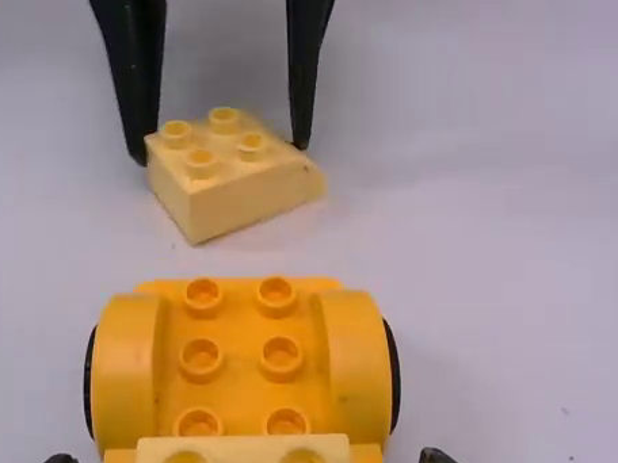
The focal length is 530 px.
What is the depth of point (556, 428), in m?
0.119
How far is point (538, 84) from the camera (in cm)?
21.2
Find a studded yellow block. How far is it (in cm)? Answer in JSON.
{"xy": [221, 173], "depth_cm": 15.2}
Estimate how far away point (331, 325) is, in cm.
9.5
